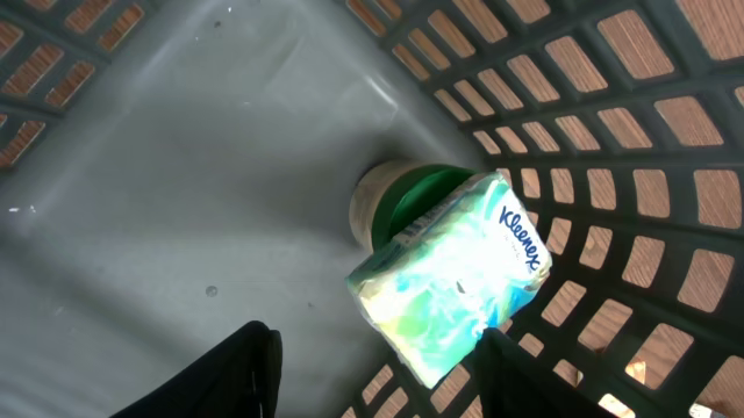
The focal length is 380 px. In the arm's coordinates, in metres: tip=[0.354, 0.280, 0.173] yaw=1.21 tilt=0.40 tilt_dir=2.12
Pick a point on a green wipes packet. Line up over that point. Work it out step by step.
Green wipes packet: at (458, 272)
Where the gripper would land: (312, 228)
Gap right in the picture ~ 0.044 m
Gap up in the picture ~ 0.004 m
Picture right, in the arm's axes = (cos(yaw), sin(yaw)) = (cos(1.21), sin(1.21)) = (0.353, 0.936)
Picture up, in the arm's axes = (-sin(yaw), cos(yaw)) = (-0.936, 0.353)
Move = gap right * picture right + gap up * picture up = 0.044 * (0.353, 0.936) + 0.004 * (-0.936, 0.353) = (0.012, 0.043) m
New position = tip + move = (0.354, 0.280) + (0.012, 0.043) = (0.366, 0.323) m
Distance to move = sqrt(0.012**2 + 0.043**2) = 0.045 m
Lined up before moving (within 0.02 m)? 0.045 >= 0.02, so no
